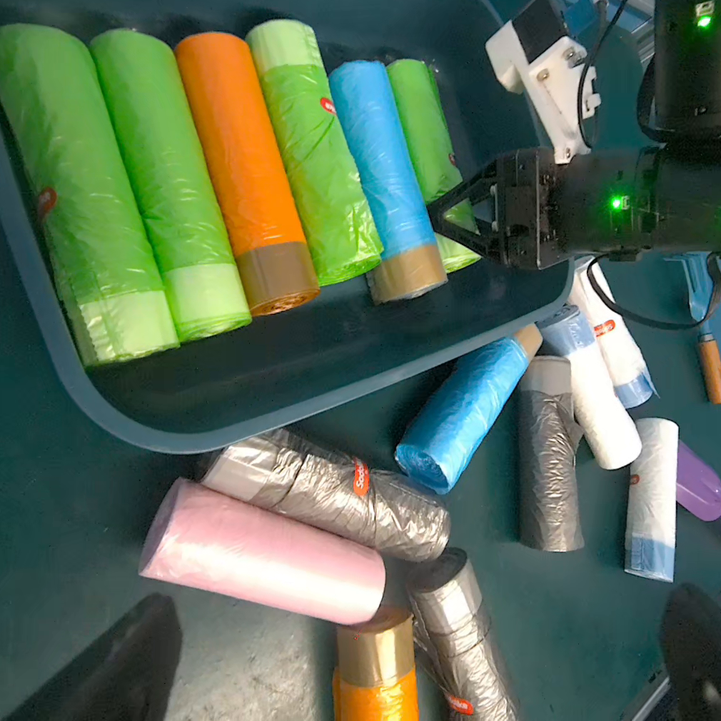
If the items were listed from top to bottom as they appear in the image, would the blue roll at (447, 430) come before the labelled green roll at (138, 68)? Format: JSON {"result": "no"}
If only the left half of the picture were kept, would the labelled green roll at (138, 68) be cropped out? Format: JSON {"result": "no"}
If x increases rightward in the image, is the image x of the blue roll at (447, 430) minus the image x of the labelled green roll at (138, 68) negative or positive? Format: JSON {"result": "positive"}
If fog creeps into the image from the bottom edge, which of the blue roll at (447, 430) or the bright green roll at (409, 73) is swallowed first? Format: JSON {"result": "the blue roll"}
